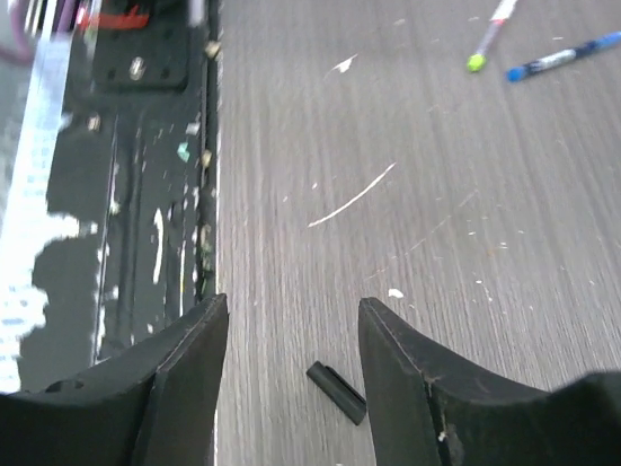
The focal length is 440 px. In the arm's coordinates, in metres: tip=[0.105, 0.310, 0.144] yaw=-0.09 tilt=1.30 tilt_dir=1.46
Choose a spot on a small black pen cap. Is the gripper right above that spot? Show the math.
Small black pen cap: pixel (322, 376)
Spot straight below the gripper: (282, 370)
Error right in the picture ≈ 0.024 m
Error up in the picture ≈ -0.005 m
Picture right, in the arm's axes = (cos(yaw), sin(yaw)) = (cos(-0.09), sin(-0.09)) = (0.996, -0.090)
Picture up, in the arm's axes = (-sin(yaw), cos(yaw)) = (0.090, 0.996)
Move = error right × picture right + error up × picture up = 0.024 × (0.996, -0.090) + (-0.005) × (0.090, 0.996) = (0.023, -0.007) m
Goal = tip + move = (0.105, 0.310) + (0.023, -0.007) = (0.128, 0.303) m
Length of the move = √(0.023² + (-0.007)²) = 0.024 m
Lined up (within 0.02 m)? 0.024 ≥ 0.02, so no
